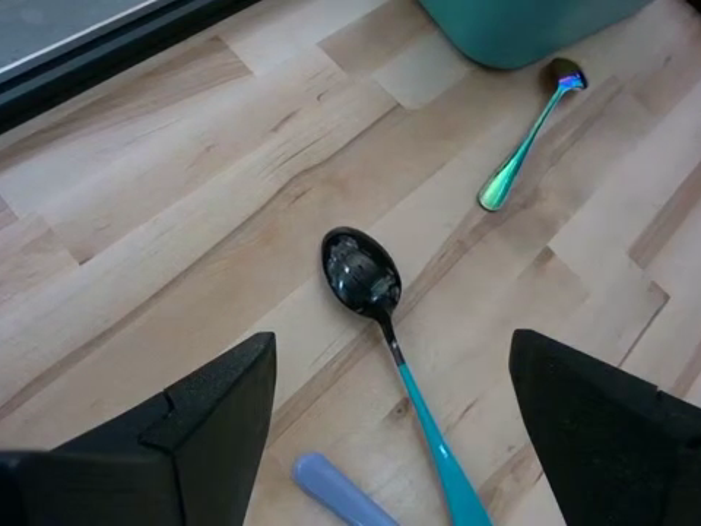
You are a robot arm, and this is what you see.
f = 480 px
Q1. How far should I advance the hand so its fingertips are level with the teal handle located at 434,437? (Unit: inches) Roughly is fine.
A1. Approx. 5 inches.

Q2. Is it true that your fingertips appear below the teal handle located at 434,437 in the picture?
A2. No.

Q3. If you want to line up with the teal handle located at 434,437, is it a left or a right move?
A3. The answer is right.

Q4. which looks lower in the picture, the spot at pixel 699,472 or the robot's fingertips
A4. The spot at pixel 699,472 is lower in the picture.

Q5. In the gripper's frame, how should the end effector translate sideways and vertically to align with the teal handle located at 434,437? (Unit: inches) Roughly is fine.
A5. Move the gripper 1 inch right and 5 inches down.

